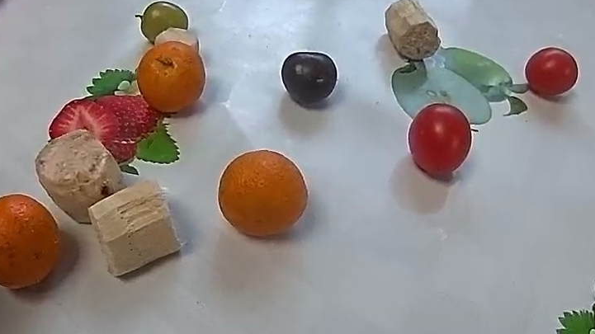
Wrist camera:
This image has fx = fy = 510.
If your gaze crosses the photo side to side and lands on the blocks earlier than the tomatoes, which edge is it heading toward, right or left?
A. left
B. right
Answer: B
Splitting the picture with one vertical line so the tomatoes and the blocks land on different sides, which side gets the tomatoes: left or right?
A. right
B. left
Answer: A
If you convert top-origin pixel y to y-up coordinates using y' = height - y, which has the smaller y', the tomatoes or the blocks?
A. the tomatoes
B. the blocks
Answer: B
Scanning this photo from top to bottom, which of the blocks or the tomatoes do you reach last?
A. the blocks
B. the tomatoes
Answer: A
